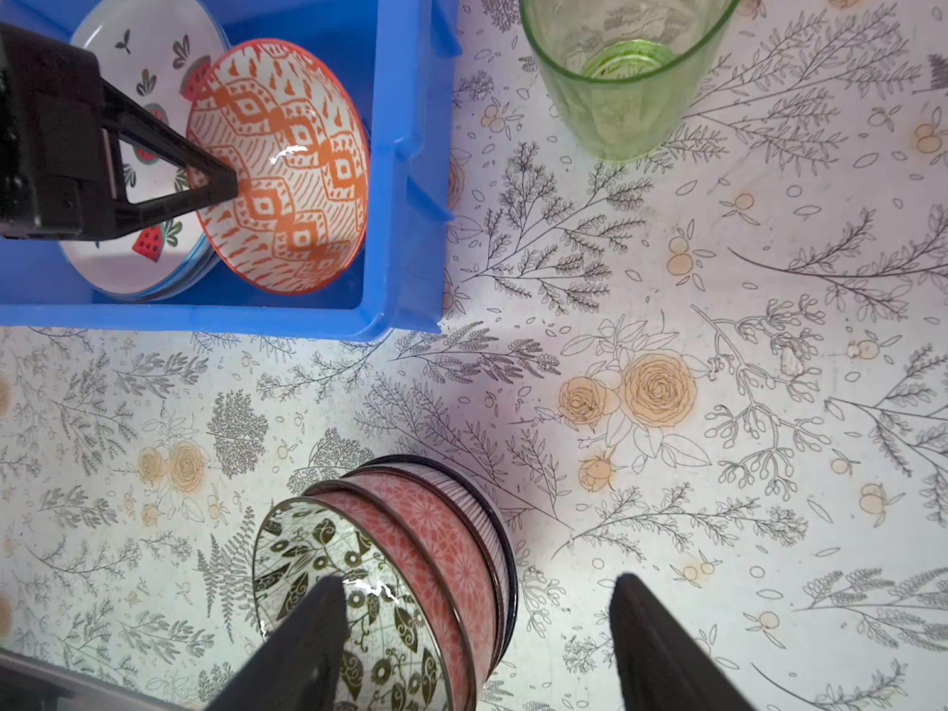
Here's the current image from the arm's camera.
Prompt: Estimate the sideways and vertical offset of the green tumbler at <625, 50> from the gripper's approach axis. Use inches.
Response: 3.4 inches to the right, 5.0 inches up

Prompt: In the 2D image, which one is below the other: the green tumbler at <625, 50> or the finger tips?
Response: the finger tips

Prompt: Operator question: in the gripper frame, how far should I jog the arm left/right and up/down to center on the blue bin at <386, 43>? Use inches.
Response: 1.4 inches to the left, 4.7 inches up

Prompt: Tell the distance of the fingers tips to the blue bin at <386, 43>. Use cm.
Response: about 20.0 centimetres

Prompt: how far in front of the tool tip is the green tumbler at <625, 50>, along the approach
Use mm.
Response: about 225 millimetres

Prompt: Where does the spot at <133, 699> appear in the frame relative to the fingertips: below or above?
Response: below

